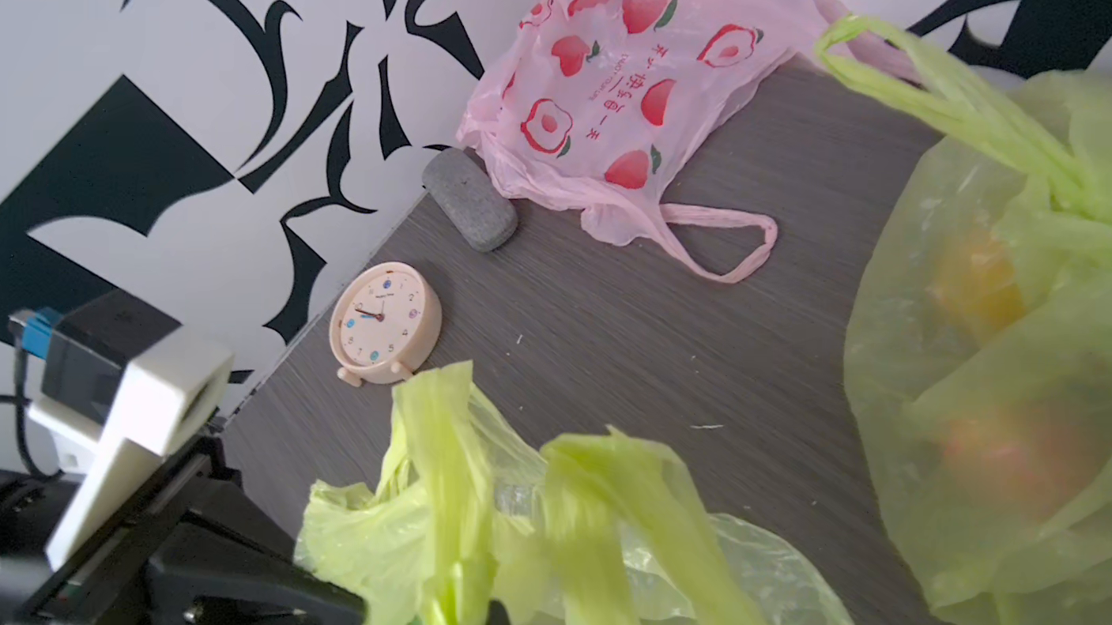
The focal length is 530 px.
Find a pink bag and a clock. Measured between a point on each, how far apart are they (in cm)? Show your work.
Pink bag: pixel (680, 6), depth ≈ 55.7 cm
Clock: pixel (384, 322), depth ≈ 56.3 cm
Gap in the image plane ≈ 44.0 cm
Depth gap = 56.3 - 55.7 = 0.6 cm
Distance = sqrt(gap in the image plane^2 + depth gap^2) = sqrt(44.0^2 + 0.6^2) = 44.0 cm
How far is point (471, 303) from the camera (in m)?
0.565
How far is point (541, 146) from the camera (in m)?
0.572
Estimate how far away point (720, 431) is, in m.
0.409
